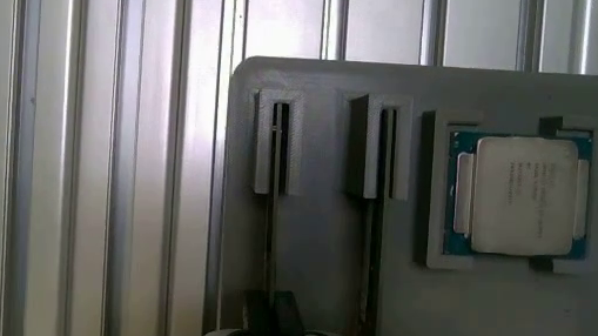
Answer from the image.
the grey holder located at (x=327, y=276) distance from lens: 176 millimetres.
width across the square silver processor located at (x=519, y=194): 38 millimetres.
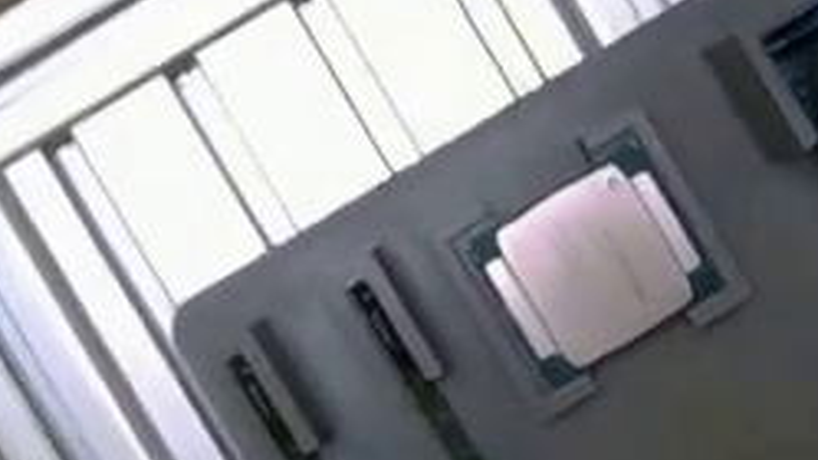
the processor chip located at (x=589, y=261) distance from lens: 330 millimetres.
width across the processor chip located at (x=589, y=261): 48 millimetres.
